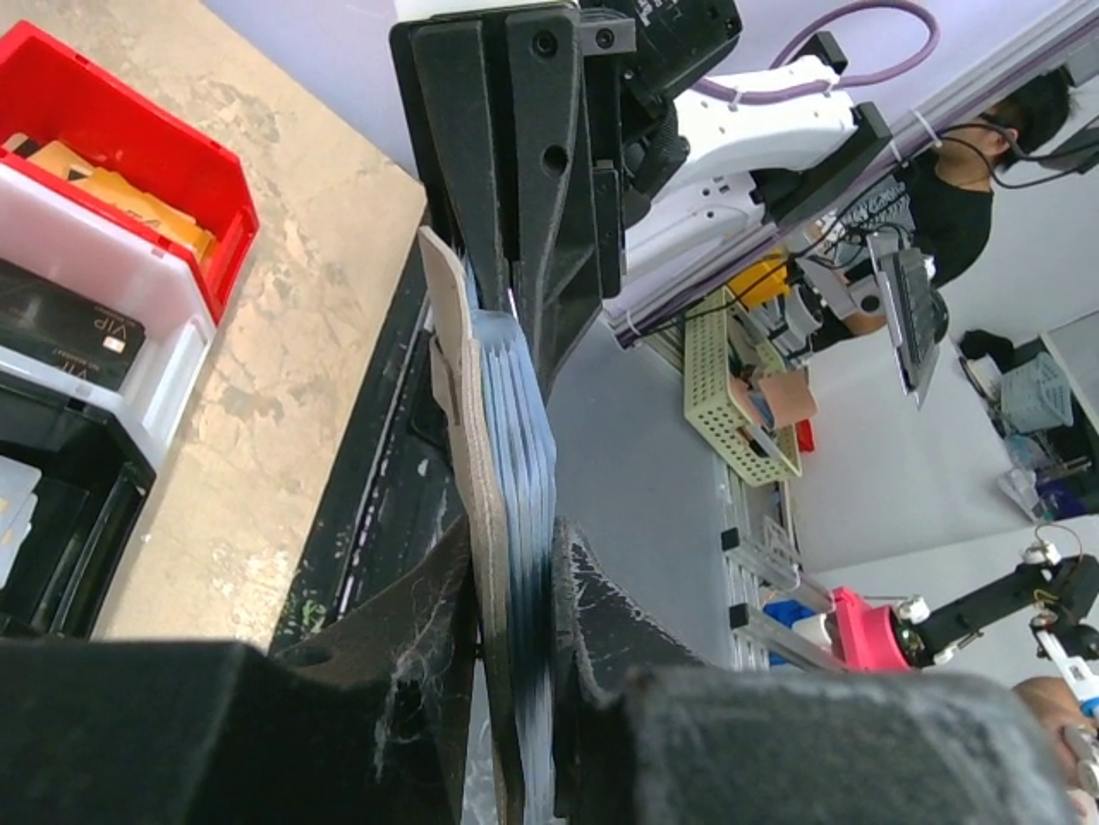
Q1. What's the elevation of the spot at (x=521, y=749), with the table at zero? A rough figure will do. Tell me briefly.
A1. It's 36 cm up.

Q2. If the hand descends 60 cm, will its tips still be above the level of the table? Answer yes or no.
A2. No.

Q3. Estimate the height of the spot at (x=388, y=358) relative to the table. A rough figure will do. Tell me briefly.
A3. It's 0 cm up.

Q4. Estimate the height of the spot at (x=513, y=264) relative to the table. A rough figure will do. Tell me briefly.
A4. It's 34 cm up.

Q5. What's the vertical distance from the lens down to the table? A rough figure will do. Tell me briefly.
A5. It's 44 cm up.

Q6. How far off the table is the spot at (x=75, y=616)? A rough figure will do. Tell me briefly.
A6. It's 5 cm up.

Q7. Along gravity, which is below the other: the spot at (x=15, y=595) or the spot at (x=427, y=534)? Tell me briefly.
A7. The spot at (x=427, y=534) is lower.

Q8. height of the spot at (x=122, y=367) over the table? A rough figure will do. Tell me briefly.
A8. It's 2 cm up.

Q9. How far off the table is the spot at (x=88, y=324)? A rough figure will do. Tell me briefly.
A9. Its height is 2 cm.

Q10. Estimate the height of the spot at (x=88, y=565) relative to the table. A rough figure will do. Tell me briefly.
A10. Its height is 5 cm.

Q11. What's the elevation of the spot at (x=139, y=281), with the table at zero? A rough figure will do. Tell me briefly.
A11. It's 5 cm up.

